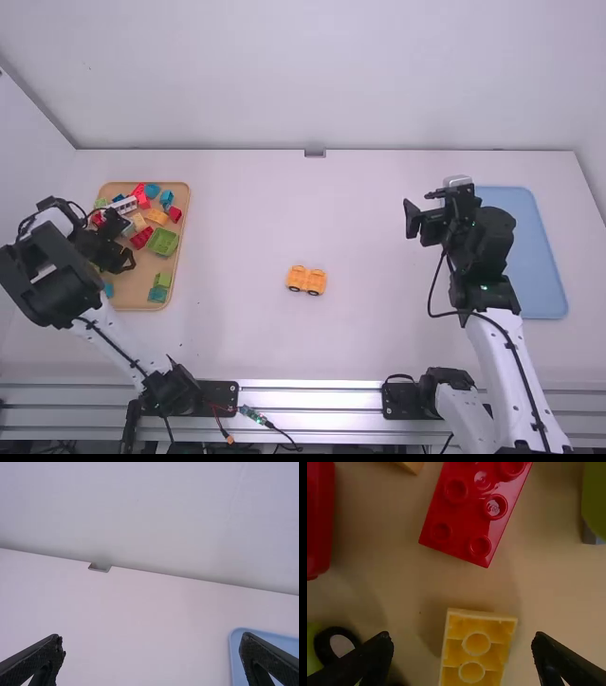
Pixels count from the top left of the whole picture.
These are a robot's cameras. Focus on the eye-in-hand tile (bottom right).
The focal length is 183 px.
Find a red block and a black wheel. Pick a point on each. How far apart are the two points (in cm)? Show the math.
Red block: pixel (475, 506), depth ≈ 7.4 cm
Black wheel: pixel (340, 644), depth ≈ 9.2 cm
Offset in the image plane ≈ 9.3 cm
Depth offset = 9.2 − 7.4 = 1.8 cm
Straight-line distance = √(offset in the image plane² + depth offset²) = √(9.3² + 1.8²) = 9.5 cm
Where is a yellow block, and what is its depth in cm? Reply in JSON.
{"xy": [475, 649], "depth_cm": 8.9}
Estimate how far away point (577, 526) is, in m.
0.096
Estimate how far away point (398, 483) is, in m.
0.087
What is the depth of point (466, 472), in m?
0.070
